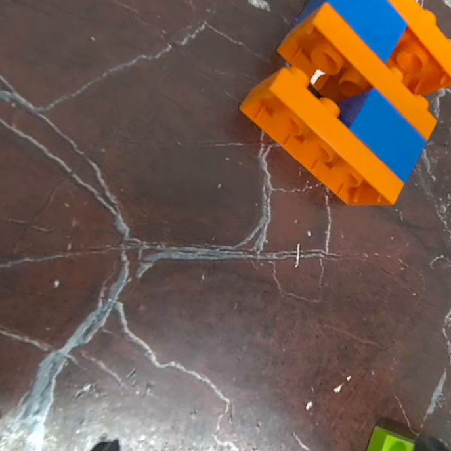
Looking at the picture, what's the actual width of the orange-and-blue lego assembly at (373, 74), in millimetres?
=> I'd put it at 67mm.
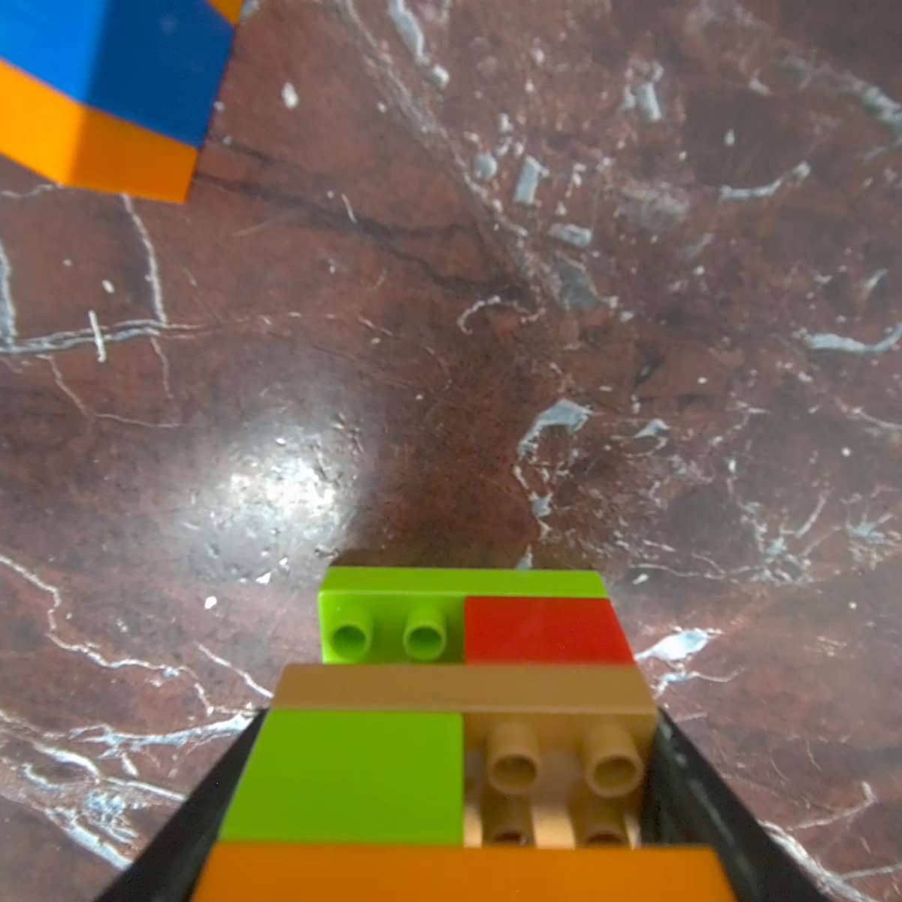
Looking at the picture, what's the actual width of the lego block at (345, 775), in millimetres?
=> I'd put it at 18mm.
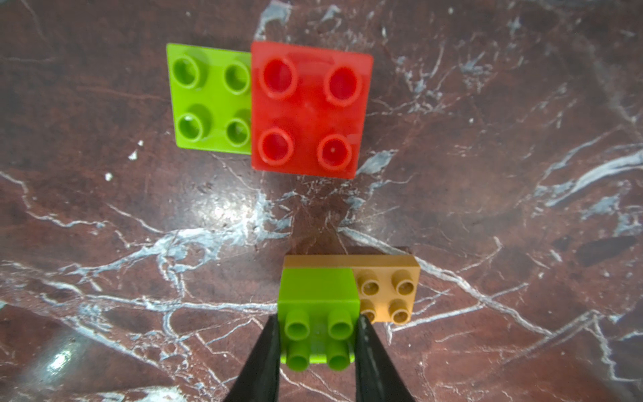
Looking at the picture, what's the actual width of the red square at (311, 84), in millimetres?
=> I'd put it at 31mm.
